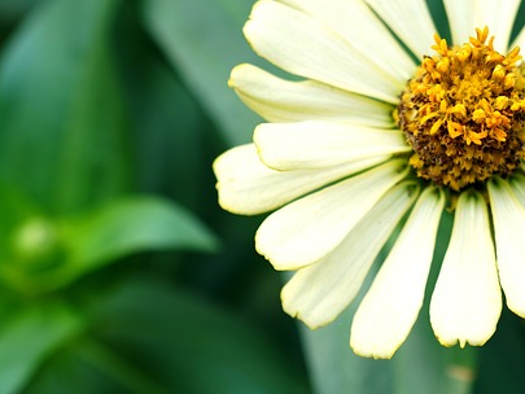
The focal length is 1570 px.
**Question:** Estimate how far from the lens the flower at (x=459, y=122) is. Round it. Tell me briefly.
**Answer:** Estimated at 0.19 m.

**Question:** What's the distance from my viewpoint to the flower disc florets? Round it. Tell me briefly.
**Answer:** That's 0.19 m.

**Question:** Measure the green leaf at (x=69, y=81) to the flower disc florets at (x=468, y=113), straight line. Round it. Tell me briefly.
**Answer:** roughly 0.07 m

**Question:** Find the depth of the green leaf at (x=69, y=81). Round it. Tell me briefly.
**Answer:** 0.24 m, roughly.

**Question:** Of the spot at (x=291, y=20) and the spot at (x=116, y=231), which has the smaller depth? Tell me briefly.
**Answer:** The nearer one is the spot at (x=291, y=20).

